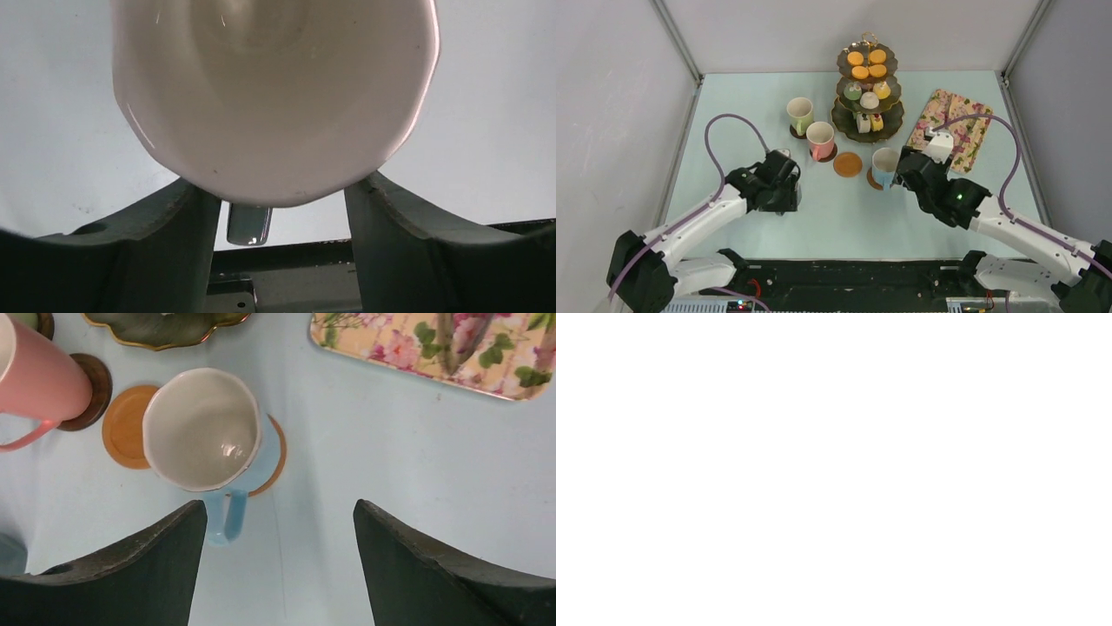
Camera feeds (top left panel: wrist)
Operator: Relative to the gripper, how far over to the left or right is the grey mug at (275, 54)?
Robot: 0.4 cm left
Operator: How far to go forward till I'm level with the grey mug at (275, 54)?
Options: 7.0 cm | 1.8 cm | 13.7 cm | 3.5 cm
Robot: 7.0 cm
